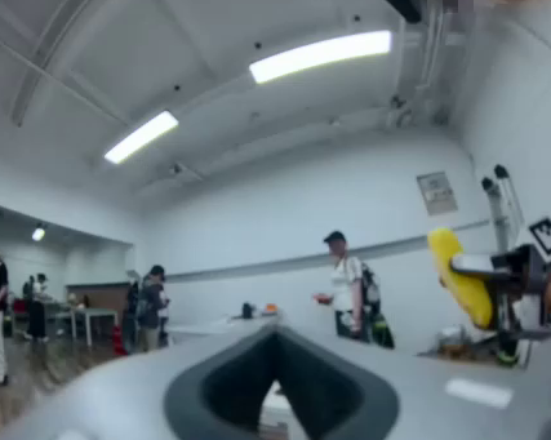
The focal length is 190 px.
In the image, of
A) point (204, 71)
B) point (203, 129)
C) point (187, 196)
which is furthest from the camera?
point (187, 196)

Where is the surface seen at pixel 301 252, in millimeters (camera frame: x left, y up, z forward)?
(-329, -410, 2435)

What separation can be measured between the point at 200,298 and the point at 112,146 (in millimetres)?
2514

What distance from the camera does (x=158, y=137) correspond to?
2489 millimetres

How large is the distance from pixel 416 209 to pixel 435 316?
133.3 cm

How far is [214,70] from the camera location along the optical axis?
185.9 cm

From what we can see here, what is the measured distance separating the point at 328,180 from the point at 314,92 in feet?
3.785

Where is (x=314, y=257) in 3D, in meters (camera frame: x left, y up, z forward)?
(-0.506, -0.487, 2.480)

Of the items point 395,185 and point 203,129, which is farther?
point 203,129

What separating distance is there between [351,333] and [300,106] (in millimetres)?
2677

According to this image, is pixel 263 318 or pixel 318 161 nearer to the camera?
pixel 263 318

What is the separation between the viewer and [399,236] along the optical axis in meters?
2.099

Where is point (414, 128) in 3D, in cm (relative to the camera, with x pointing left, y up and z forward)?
(-202.8, 136.3, 237.1)

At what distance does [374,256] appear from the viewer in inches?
87.04

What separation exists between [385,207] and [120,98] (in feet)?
11.994

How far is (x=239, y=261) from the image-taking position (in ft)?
8.793

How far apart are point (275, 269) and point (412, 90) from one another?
286.2cm

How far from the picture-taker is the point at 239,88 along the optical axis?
1953 mm

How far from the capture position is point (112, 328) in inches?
136.30

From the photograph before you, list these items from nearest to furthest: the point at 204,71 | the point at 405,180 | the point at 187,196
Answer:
1. the point at 204,71
2. the point at 405,180
3. the point at 187,196

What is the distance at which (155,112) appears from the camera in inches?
82.61

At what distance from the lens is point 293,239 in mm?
2513

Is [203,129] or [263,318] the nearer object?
[263,318]
